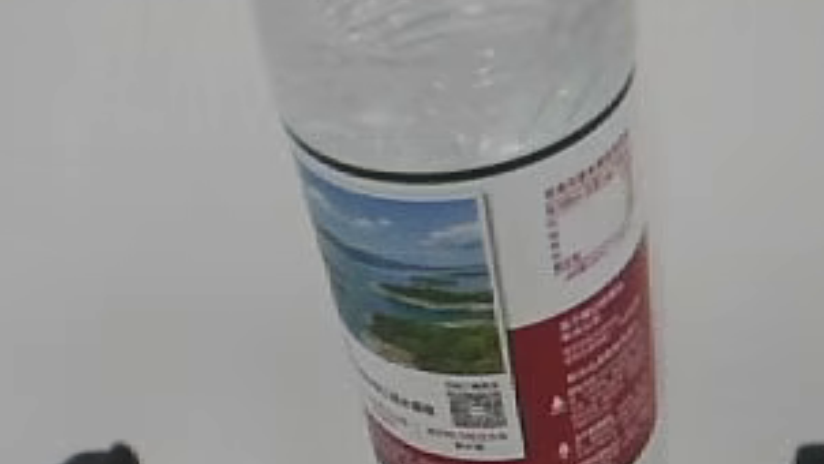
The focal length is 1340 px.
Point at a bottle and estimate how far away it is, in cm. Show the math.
Pixel: (457, 154)
Edges: (278, 116), (632, 87)
Size in pixels = √((632 - 278)² + (116 - 87)²) = 355 px
Real size ≈ 5.8 cm
Distance = focal length · real size / size in pixels = 1340 · 5.8 / 355 = 21.9 cm
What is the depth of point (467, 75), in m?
0.207
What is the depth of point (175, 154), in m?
0.444
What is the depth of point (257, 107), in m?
0.458
